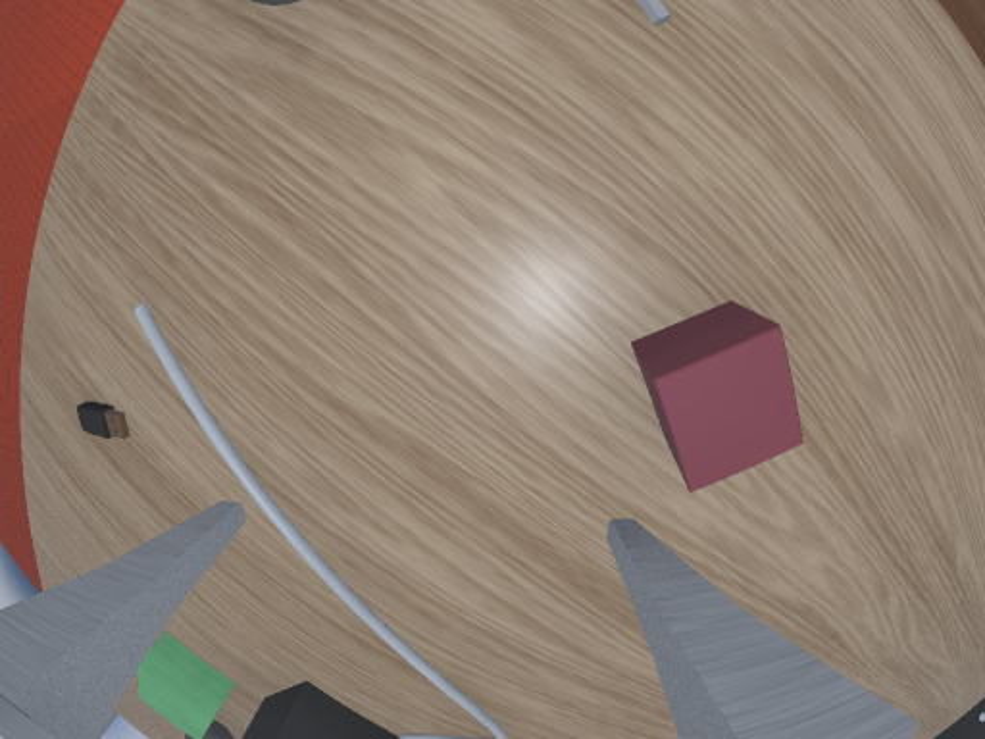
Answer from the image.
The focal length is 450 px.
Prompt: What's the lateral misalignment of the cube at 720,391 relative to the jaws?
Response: 7.2 cm to the right, more or less.

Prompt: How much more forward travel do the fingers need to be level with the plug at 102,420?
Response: The plug at 102,420 is 3.8 cm ahead.

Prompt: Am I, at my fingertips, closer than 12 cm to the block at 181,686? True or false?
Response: false

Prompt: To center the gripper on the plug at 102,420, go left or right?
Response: Left, as far as I can tell.

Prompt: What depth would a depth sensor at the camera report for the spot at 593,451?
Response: Around 13.5 cm.

